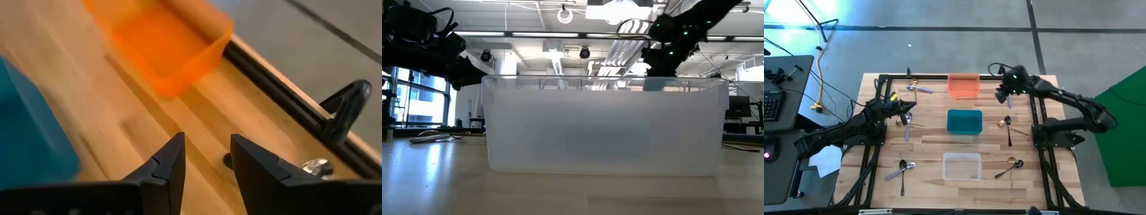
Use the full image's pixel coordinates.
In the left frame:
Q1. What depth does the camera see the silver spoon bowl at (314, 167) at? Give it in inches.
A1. 9 inches

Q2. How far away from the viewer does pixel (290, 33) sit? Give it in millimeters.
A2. 1240 millimeters

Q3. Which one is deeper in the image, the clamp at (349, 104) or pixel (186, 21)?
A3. Pixel (186, 21)

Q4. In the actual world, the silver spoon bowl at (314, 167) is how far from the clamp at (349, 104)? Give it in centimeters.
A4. 9 centimeters

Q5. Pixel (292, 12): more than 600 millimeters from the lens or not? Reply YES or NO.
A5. YES

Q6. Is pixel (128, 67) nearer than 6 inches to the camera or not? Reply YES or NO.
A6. NO

